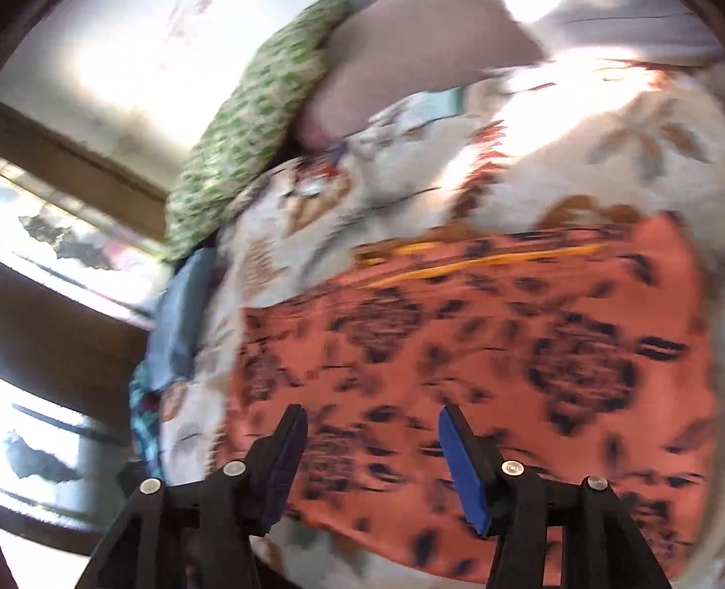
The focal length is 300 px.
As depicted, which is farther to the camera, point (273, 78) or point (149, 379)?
point (149, 379)

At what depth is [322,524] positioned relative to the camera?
0.692ft

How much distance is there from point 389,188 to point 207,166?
0.451 m

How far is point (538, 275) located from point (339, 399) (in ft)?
0.680

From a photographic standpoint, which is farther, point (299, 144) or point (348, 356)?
point (299, 144)

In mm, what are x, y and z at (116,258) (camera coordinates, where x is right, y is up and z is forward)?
(-1020, 183, 939)

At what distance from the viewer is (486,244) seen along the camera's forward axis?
0.254 meters

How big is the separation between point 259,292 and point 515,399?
0.444 m

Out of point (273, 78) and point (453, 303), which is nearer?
point (453, 303)

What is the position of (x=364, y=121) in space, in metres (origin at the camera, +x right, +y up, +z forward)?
(0.003, 0.325, 0.499)

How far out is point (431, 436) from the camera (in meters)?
0.196

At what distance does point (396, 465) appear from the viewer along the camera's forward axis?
200mm

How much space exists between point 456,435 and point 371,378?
176 millimetres

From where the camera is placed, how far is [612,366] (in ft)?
0.478

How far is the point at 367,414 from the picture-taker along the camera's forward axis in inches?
9.53

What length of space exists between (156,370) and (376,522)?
2.207 ft

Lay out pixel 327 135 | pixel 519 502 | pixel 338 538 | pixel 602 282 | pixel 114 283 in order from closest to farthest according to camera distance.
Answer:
pixel 519 502 < pixel 602 282 < pixel 338 538 < pixel 327 135 < pixel 114 283

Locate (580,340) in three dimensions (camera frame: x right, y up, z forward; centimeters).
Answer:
(15.1, -2.7, 16.7)

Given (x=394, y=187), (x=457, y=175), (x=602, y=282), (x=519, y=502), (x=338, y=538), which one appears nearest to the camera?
(x=519, y=502)

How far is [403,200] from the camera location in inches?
14.71

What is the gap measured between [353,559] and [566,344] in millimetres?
267

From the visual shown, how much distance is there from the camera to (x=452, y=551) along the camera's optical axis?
0.143 m

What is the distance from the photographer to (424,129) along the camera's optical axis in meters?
0.414
